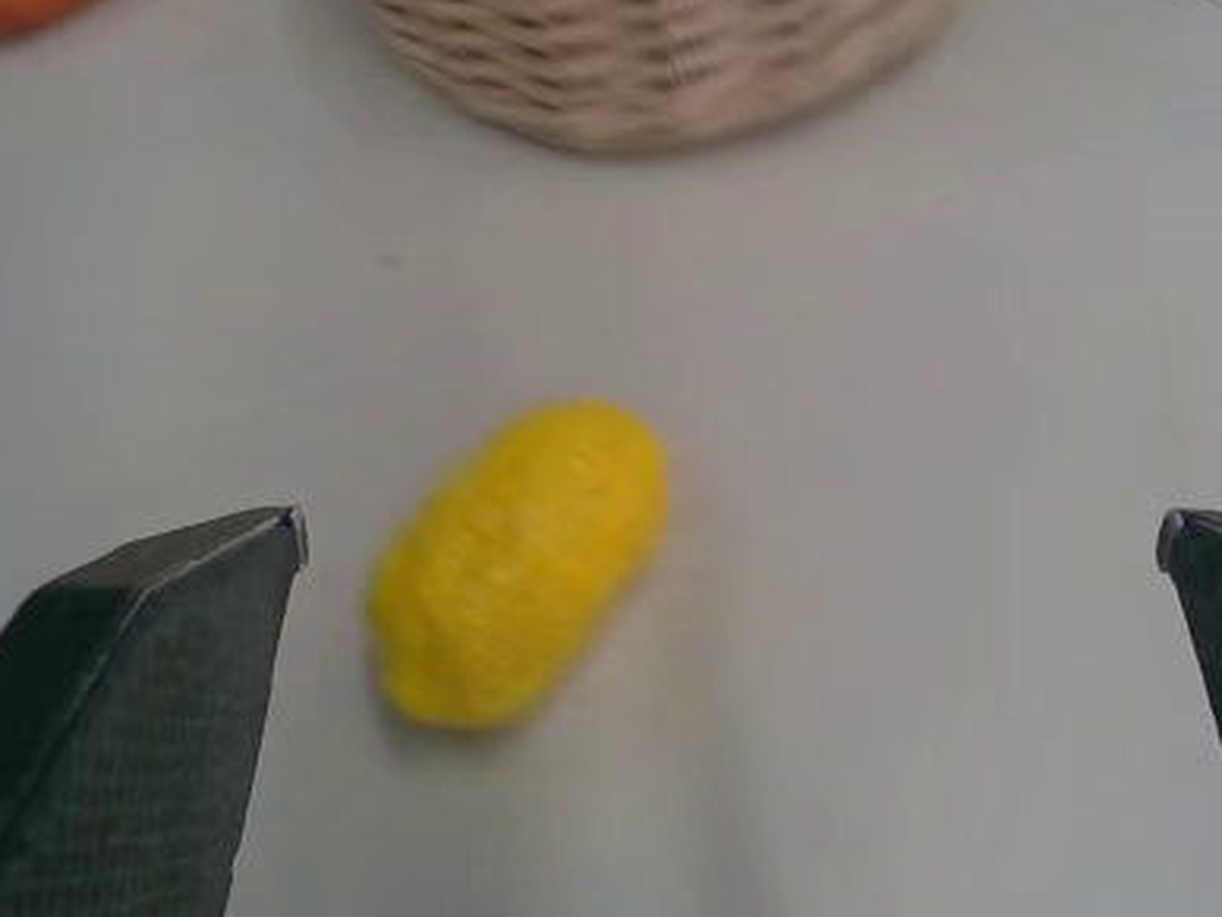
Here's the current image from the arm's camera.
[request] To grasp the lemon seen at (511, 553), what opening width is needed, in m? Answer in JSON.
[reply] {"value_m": 0.042}
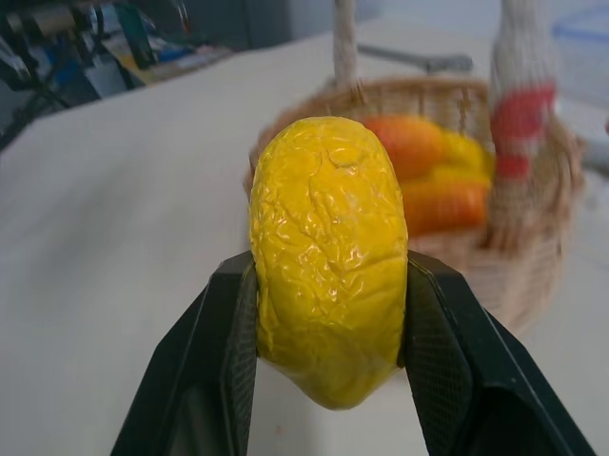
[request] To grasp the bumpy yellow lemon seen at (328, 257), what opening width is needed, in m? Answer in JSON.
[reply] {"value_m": 0.033}
